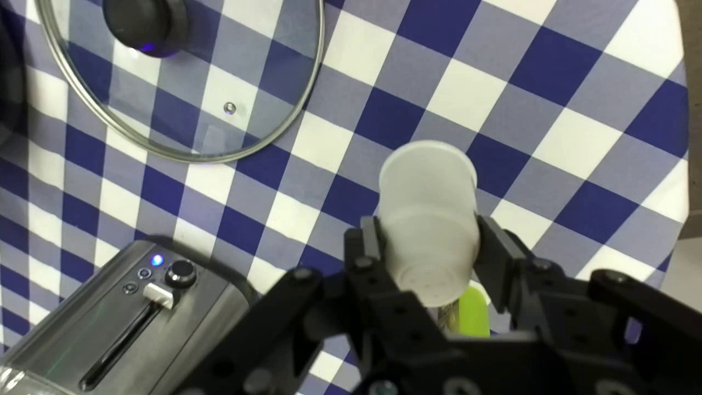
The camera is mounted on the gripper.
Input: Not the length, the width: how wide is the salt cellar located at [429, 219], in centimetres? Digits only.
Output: 3.7
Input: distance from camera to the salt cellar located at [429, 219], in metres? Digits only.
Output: 0.148
